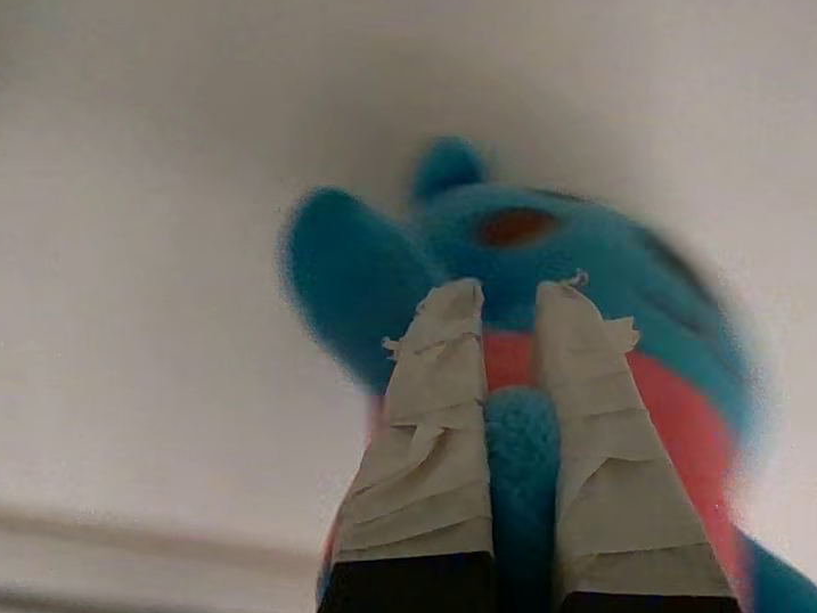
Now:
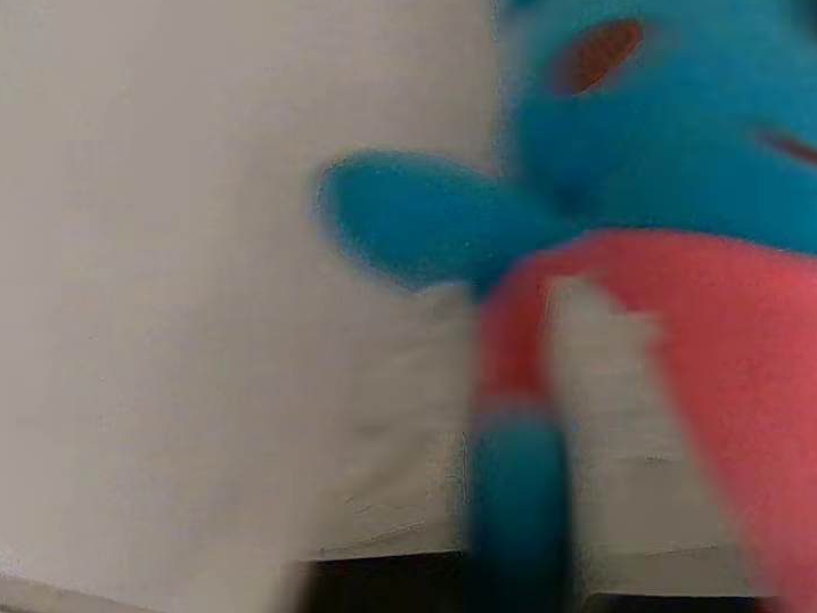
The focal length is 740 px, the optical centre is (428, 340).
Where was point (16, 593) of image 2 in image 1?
[130, 538]
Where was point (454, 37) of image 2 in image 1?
[451, 51]
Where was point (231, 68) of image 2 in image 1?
[259, 80]
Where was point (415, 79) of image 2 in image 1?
[420, 92]
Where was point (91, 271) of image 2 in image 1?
[157, 273]
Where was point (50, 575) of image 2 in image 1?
[158, 524]
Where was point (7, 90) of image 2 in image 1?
[59, 107]
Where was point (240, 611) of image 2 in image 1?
[312, 538]
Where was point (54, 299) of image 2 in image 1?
[128, 298]
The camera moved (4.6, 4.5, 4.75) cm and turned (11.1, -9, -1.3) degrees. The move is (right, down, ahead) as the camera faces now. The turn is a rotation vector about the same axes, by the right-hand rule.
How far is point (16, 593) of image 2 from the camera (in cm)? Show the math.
Same point in image 1: (130, 538)
Lens distortion: small
Corrected for the turn = (130, 538) rotated by (-11.1, 9, 1.3) degrees = (236, 681)
Disparity in x = 236 − 16 = 220 px
Pixels from centre = 236 − 428 = -192 px
Depth = (focal length × move right − pixels from centre × move ahead) / disparity = (740 × 4.6 − (-192) × 4.75) / 220 = (3404 − (-912)) / 220 = 4316 / 220 = 19.6 cm
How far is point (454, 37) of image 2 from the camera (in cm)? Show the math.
Same point in image 1: (451, 51)
Lens distortion: small
Corrected for the turn = (451, 51) rotated by (-11.1, 9, 1.3) degrees = (570, 205)
Disparity in y = 205 − 37 = 168 px
Pixels from centre = 205 − 340 = -135 px
Depth = (focal length × move down − pixels from centre × move ahead) / disparity = (740 × 4.5 − (-135) × 4.75) / 168 = (3330 − (-641.25)) / 168 = 3971.25 / 168 = 23.6 cm
